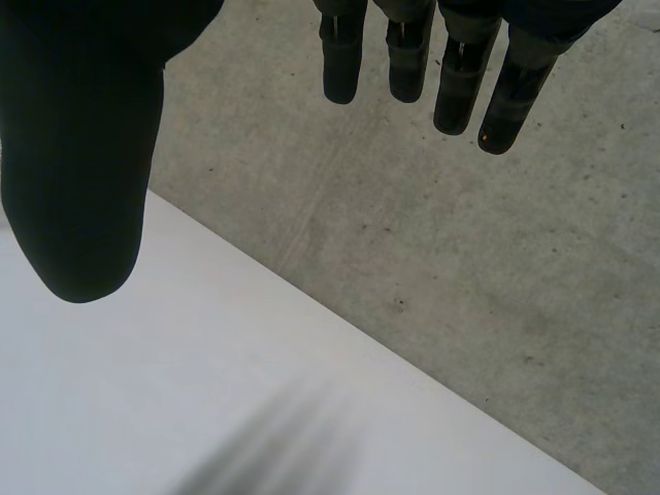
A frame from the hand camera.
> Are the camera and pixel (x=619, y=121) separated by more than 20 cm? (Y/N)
Y
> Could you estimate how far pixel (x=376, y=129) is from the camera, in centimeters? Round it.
65 cm.
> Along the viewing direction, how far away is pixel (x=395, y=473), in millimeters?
Depth: 405 mm.
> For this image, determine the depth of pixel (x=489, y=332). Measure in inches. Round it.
24 in from the camera.
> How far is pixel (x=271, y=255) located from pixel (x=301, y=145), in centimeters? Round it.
Straight line: 20 cm.
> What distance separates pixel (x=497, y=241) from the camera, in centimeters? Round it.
That's 60 cm.
